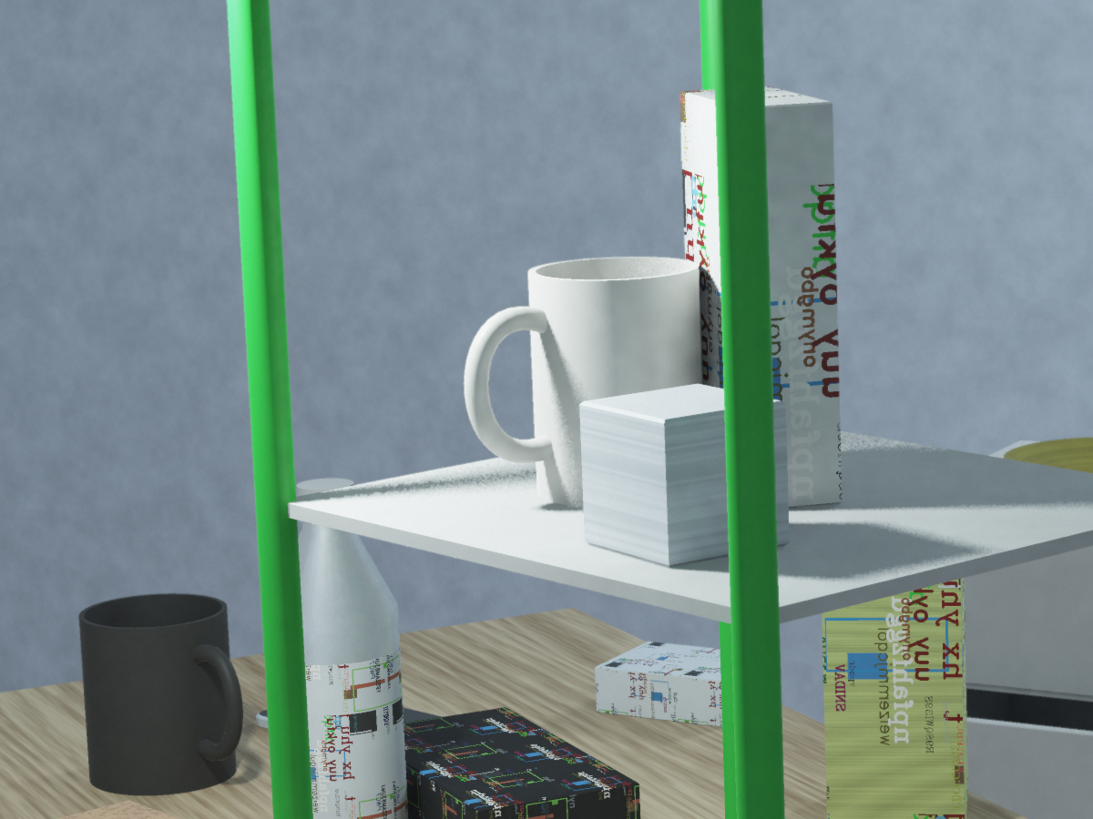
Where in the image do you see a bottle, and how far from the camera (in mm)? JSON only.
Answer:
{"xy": [351, 675], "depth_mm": 1696}

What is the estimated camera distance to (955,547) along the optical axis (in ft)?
4.170

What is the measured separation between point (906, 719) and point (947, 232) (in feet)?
9.290

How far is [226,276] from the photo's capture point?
5208 millimetres

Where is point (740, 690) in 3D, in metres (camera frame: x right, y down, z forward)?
(0.069, 0.101, 1.179)

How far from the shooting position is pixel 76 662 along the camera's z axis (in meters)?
5.505

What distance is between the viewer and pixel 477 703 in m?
2.104

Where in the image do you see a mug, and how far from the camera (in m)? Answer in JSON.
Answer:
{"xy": [588, 354], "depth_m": 1.359}

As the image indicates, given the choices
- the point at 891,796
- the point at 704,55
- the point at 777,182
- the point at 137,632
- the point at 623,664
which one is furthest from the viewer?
the point at 623,664

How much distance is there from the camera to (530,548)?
1.299 metres

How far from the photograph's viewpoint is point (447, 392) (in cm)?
503.4

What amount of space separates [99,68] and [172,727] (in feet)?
11.330

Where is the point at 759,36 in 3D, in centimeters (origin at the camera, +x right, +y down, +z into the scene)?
(7.4, -12.9, 113.8)

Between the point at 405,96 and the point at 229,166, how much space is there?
1.159 ft

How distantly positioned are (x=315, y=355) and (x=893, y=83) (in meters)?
1.086

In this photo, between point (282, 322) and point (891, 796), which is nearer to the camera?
point (282, 322)

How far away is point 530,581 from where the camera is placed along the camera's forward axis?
501.7 centimetres

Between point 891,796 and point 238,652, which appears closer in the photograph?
point 891,796

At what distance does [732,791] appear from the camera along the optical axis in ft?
5.250
